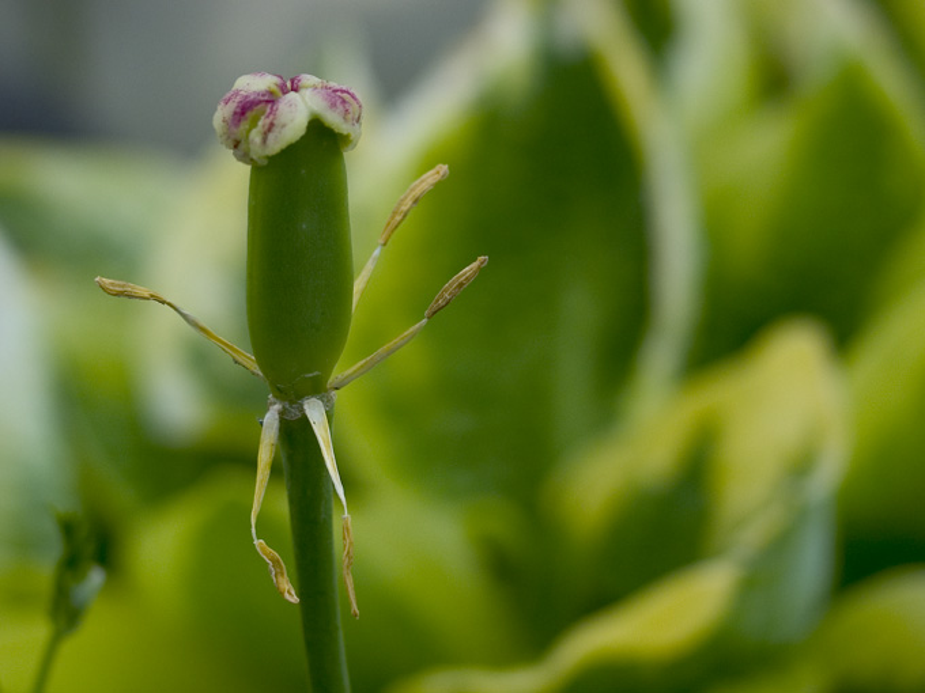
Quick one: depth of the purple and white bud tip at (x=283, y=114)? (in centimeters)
19.5 cm.

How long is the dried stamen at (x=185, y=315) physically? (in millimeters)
25 mm.

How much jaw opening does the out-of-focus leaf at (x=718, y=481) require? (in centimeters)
8.0 cm.

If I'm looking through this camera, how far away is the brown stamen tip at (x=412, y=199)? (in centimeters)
21.6 cm.

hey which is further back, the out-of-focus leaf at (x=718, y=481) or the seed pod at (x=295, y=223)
The out-of-focus leaf.

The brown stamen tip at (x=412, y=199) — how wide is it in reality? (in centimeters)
0.2 cm.

